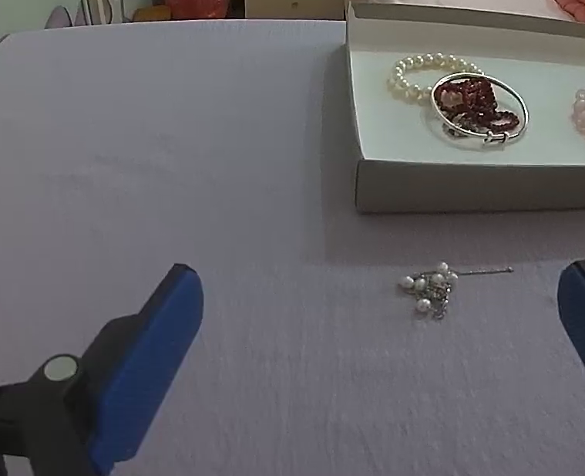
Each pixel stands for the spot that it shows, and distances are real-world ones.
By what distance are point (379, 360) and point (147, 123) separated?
8.34 inches

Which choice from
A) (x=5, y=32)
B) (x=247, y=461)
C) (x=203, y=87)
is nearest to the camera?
(x=247, y=461)

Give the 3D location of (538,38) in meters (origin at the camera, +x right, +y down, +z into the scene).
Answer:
(0.214, -0.172, 0.348)

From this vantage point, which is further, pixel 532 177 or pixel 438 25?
pixel 438 25

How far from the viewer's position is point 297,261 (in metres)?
0.223

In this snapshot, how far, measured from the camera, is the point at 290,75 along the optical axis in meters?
0.335

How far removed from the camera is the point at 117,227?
9.46 inches

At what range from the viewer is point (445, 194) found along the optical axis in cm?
22.6

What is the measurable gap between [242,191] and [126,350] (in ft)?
0.571

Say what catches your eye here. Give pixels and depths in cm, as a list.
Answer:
- grey shallow box [569, 180]: 21.4 cm
- pearl brooch pin [428, 285]: 20.7 cm

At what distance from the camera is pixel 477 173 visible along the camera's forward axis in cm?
21.4

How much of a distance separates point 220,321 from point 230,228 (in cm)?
5.3

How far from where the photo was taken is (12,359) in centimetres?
18.8

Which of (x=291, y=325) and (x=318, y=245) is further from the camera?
(x=318, y=245)

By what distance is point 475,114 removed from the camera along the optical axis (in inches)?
11.15

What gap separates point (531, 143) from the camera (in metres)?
0.273

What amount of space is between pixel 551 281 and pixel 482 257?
0.037 metres

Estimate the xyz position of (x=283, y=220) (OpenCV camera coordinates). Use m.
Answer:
(-0.005, -0.009, 0.241)
